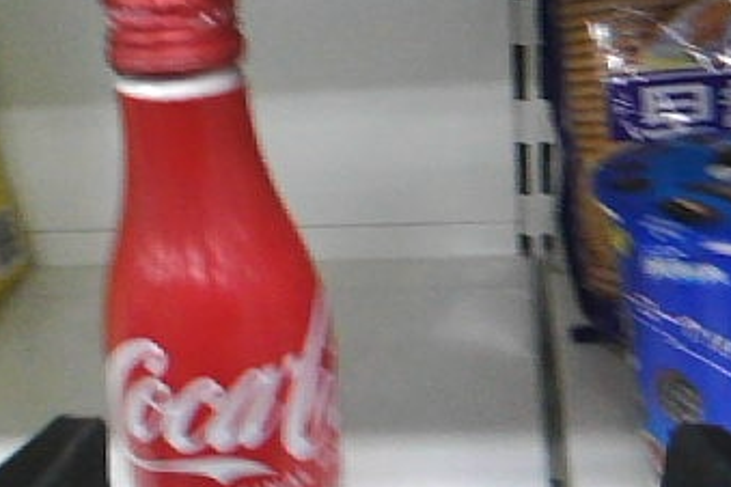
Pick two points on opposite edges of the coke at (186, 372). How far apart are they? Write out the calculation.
True size ≈ 5.0 cm
Endpoints: (106, 379), (334, 362)
Size in the image = √((334 - 106)² + (379 - 362)²) = 229 px
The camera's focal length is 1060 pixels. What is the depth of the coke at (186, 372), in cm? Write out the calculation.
Depth = focal length × true size / size in the image = 1060 × 5.0 / 229 = 23.1 cm
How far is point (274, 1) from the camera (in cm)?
51.4
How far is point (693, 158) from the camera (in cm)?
32.8
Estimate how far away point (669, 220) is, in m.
0.29
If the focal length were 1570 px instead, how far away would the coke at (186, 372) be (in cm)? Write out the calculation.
Depth = focal length × true size / size in the image = 1570 × 5.0 / 229 = 34.3 cm
